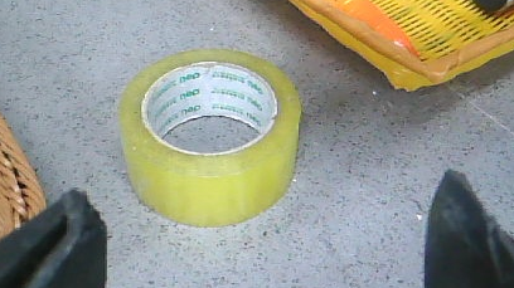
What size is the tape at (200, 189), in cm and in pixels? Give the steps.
Real size ≈ 10.1 cm
Edges: (122, 137), (297, 137)
Size in the image = 297 − 122 = 175 px
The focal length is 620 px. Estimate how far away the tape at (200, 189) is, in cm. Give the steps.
Distance from the camera = focal length × real size ÷ size in the image = 620 × 10.1 ÷ 175 = 35.8 cm
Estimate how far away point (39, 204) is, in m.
0.29
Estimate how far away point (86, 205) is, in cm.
9.9
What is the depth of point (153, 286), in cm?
34.0
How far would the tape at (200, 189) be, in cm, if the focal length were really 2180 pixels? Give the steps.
Distance from the camera = focal length × real size ÷ size in the image = 2180 × 10.1 ÷ 175 = 125.8 cm
